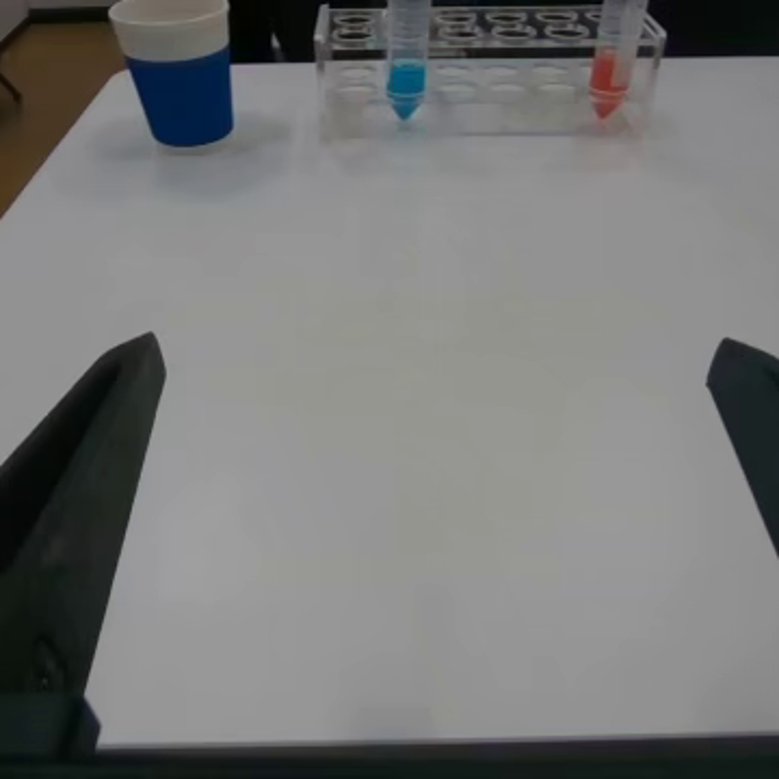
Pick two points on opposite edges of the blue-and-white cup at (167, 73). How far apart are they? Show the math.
Physical span ≈ 6.2 cm
Endpoints: (133, 75), (228, 71)
Span in the image = √((228 − 133)² + (75 − 71)²) = 95 px
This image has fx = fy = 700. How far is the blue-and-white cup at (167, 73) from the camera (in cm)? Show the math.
Depth = focal length × physical span ÷ span in the image = 700 × 6.2 ÷ 95 = 45.7 cm
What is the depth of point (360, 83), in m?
0.532
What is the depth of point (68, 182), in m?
0.470
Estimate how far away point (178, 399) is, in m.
0.322
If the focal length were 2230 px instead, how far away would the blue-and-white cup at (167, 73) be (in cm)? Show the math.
Depth = focal length × physical span ÷ span in the image = 2230 × 6.2 ÷ 95 = 145.5 cm
